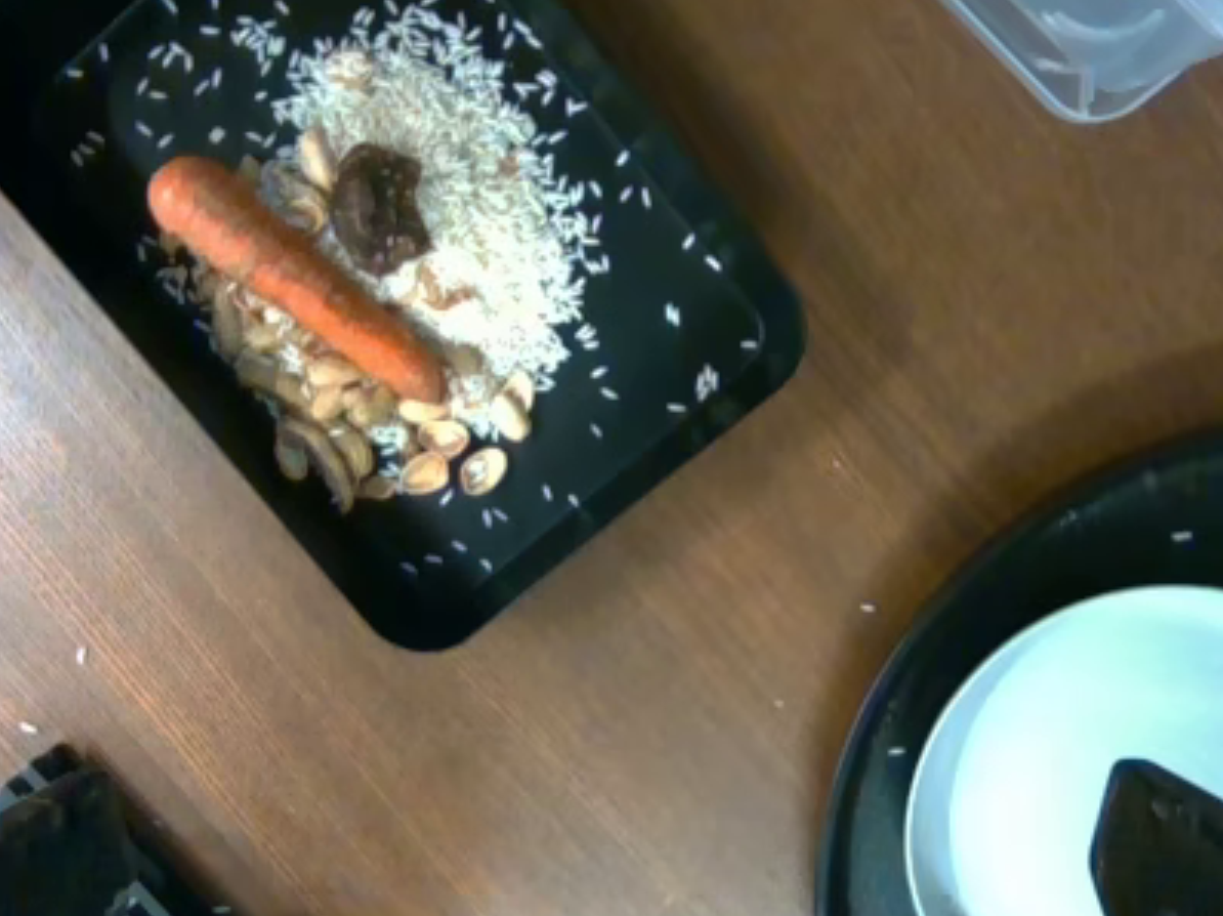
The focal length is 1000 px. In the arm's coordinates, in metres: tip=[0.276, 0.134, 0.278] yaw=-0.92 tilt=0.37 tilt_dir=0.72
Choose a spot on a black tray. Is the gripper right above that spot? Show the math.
Black tray: at (35, 90)
Going straight down, the gripper lands at: (639, 497)
Error right in the picture: about -0.225 m
Error up in the picture: about 0.149 m
Picture right, in the arm's axes = (cos(yaw), sin(yaw)) = (cos(-0.92), sin(-0.92)) = (0.606, -0.796)
Picture up, in the arm's axes = (-sin(yaw), cos(yaw)) = (0.796, 0.606)
Move = error right * picture right + error up * picture up = -0.225 * (0.606, -0.796) + 0.149 * (0.796, 0.606) = (-0.018, 0.269) m
Goal = tip + move = (0.276, 0.134) + (-0.018, 0.269) = (0.258, 0.403) m
Length of the move = sqrt((-0.018)^2 + 0.269^2) = 0.270 m
Lined up (within 0.02 m)? 0.270 >= 0.02, so no
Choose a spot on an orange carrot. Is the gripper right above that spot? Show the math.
Orange carrot: at (210, 207)
Going straight down, the gripper lands at: (639, 497)
Error right in the picture: about -0.146 m
Error up in the picture: about 0.101 m
Picture right, in the arm's axes = (cos(yaw), sin(yaw)) = (cos(-0.92), sin(-0.92)) = (0.606, -0.796)
Picture up, in the arm's axes = (-sin(yaw), cos(yaw)) = (0.796, 0.606)
Move = error right * picture right + error up * picture up = -0.146 * (0.606, -0.796) + 0.101 * (0.796, 0.606) = (-0.008, 0.177) m
Goal = tip + move = (0.276, 0.134) + (-0.008, 0.177) = (0.268, 0.311) m
Length of the move = sqrt((-0.008)^2 + 0.177^2) = 0.177 m
Lined up (within 0.02 m)? 0.177 >= 0.02, so no
